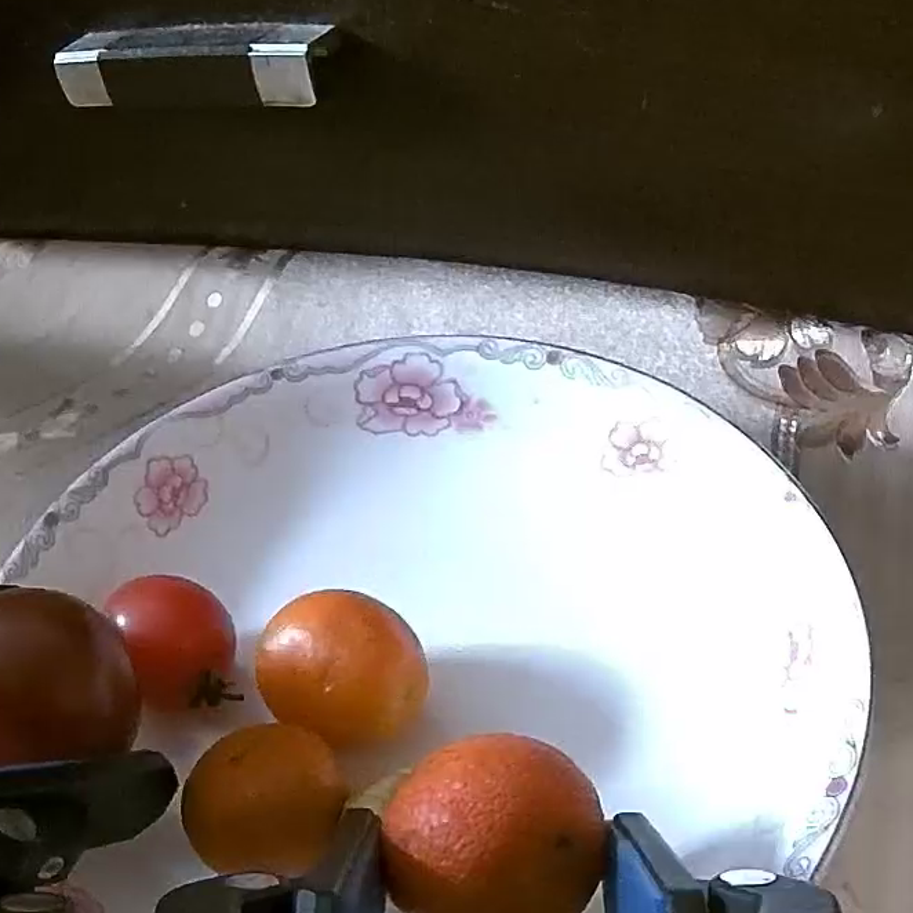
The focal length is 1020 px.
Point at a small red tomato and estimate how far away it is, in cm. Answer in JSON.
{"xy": [168, 640], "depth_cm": 20.3}
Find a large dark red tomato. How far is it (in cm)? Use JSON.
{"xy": [31, 677], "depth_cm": 16.2}
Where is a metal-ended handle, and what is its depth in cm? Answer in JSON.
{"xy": [199, 65], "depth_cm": 25.7}
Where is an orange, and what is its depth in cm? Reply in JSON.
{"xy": [494, 841], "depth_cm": 13.4}
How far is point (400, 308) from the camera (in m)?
0.298
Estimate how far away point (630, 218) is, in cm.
27.4
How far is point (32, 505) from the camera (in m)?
0.274
